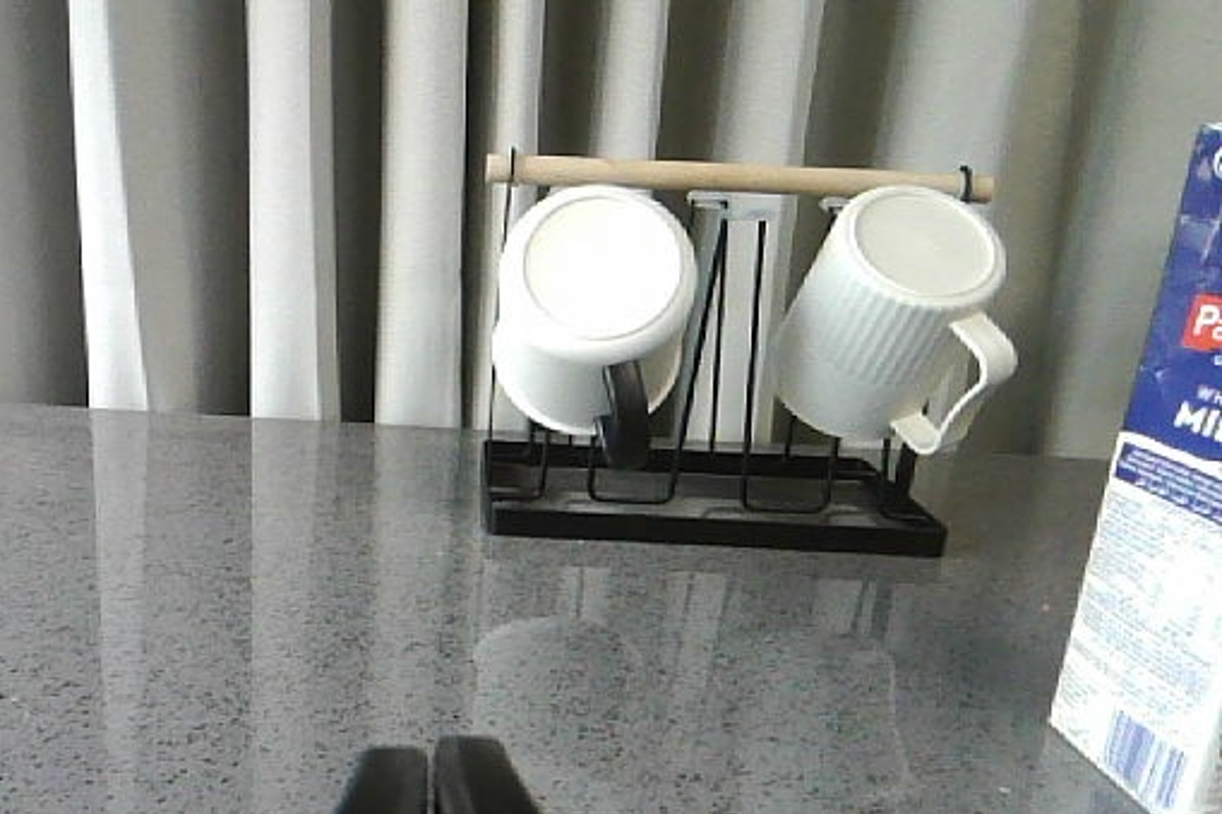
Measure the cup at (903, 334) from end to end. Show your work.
True size: about 11.5 cm
Endpoints: (850, 438), (969, 208)
Size in the image = sqrt((969 - 850)^2 + (438 - 208)^2) = 259 px
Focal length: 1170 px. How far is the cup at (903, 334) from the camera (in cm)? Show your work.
Distance from the camera = focal length * true size / size in the image = 1170 * 11.5 / 259 = 51.9 cm
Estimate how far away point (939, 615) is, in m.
0.505
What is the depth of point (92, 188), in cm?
73.5
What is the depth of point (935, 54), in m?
0.683
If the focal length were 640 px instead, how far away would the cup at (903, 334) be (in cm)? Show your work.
Distance from the camera = focal length * true size / size in the image = 640 * 11.5 / 259 = 28.4 cm
